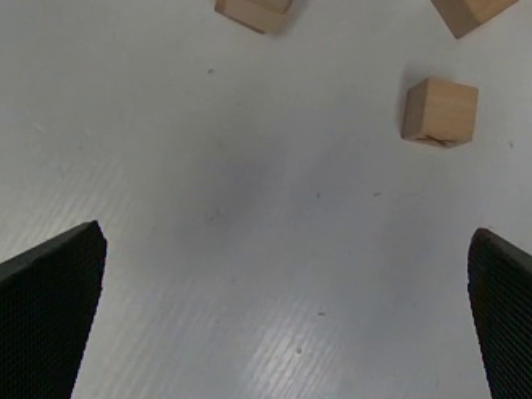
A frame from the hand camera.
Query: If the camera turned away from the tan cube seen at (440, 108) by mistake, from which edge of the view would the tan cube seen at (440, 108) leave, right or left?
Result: right
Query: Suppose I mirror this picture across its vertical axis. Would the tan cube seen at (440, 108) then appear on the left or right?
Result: left
